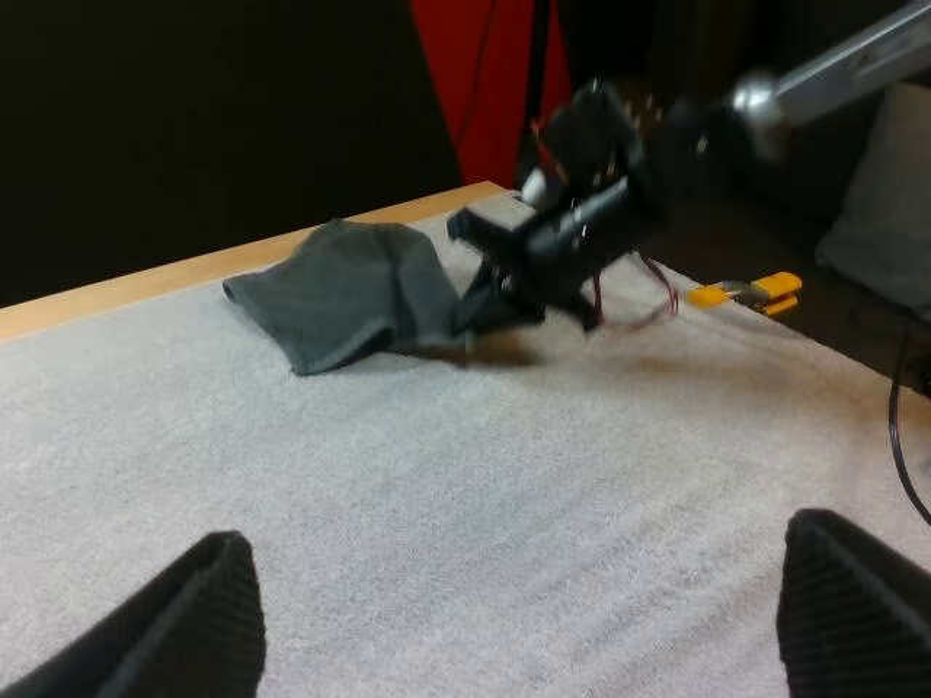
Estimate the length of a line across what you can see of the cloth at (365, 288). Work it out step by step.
True size ≈ 16.8 cm
Edges: (246, 312), (443, 274)
Size in pixels = √((443 - 246)² + (312 - 274)²) = 201 px
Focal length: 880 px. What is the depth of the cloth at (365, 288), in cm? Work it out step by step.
Depth = focal length · true size / size in pixels = 880 · 16.8 / 201 = 73.6 cm
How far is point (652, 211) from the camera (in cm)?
58.7
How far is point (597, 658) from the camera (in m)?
0.476
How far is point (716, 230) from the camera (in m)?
1.535
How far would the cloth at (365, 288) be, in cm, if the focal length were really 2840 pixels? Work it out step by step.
Depth = focal length · true size / size in pixels = 2840 · 16.8 / 201 = 237.4 cm
